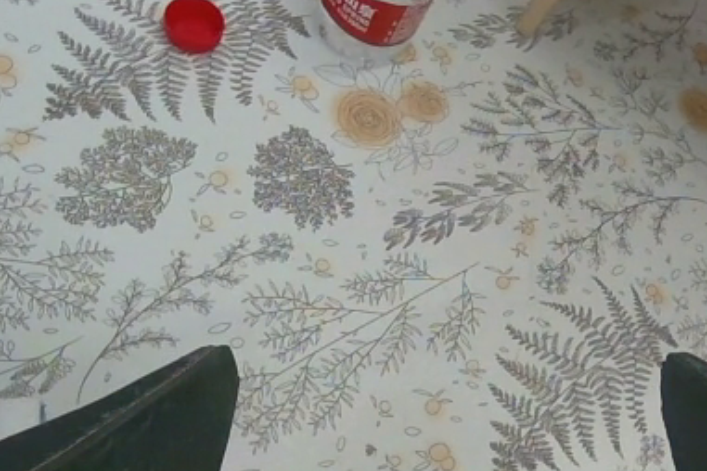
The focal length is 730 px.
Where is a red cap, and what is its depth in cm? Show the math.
Location: (193, 21)
Opposite edges: (164, 24), (223, 24)
Span in the image = 223 - 164 = 59 px
Actual span ≈ 3.2 cm
Depth = focal length * actual span / span in the image = 730 * 3.2 / 59 = 39.6 cm
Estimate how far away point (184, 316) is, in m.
0.36
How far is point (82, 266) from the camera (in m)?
0.35
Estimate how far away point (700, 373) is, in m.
0.13
